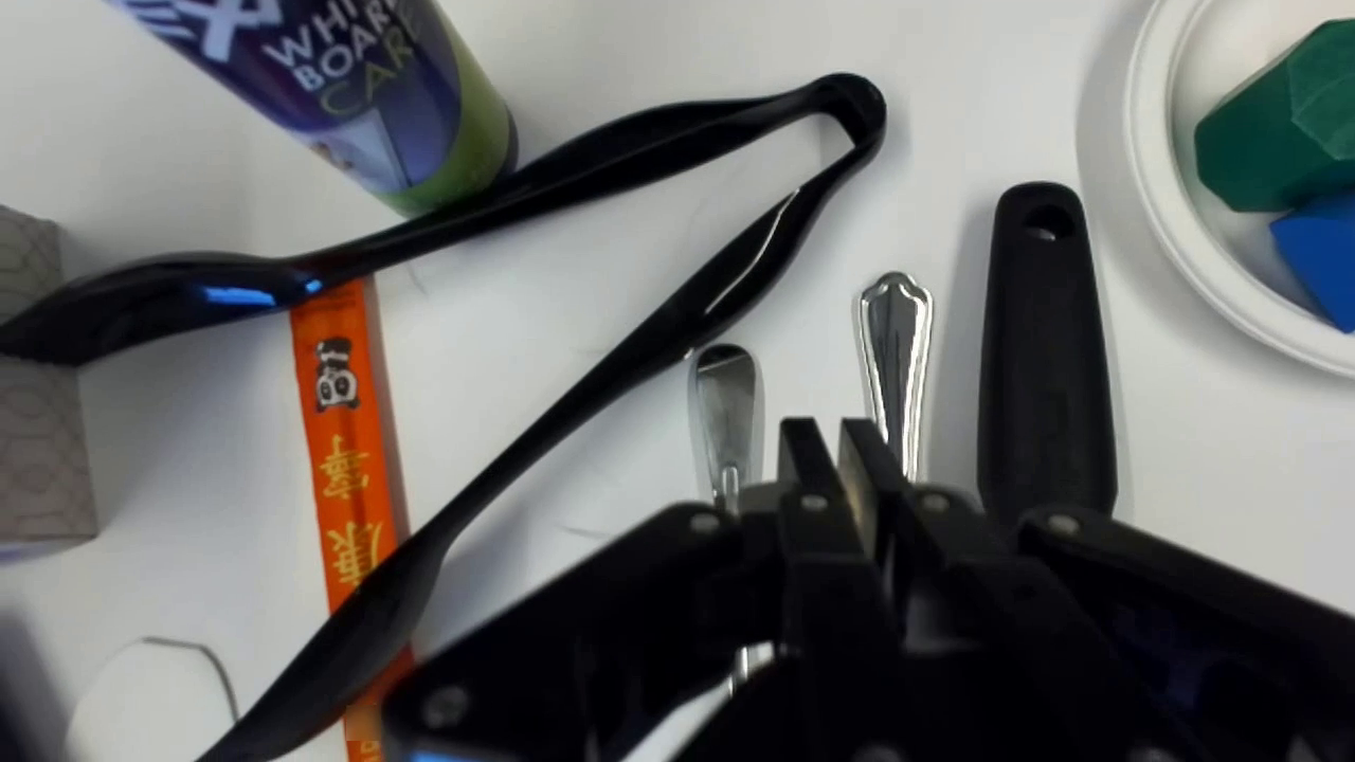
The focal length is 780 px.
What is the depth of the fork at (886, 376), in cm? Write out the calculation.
True size ≈ 2.0 cm
Opposite edges: (862, 376), (927, 376)
Apparent size = 927 - 862 = 65 px
Depth = focal length × true size / apparent size = 780 × 2.0 / 65 = 24.0 cm
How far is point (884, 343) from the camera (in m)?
0.243
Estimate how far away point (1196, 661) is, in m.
0.103
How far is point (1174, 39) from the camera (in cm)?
23.6
